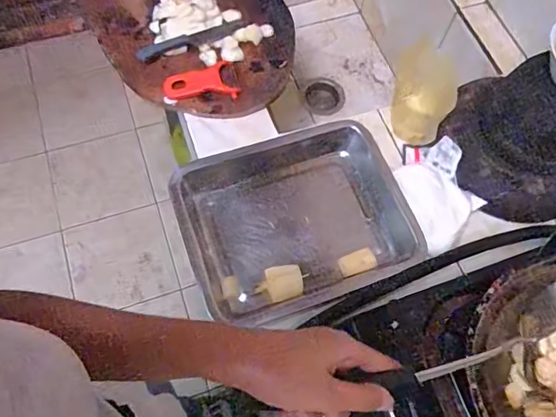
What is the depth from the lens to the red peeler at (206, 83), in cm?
72.8
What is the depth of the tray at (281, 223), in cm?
66.8
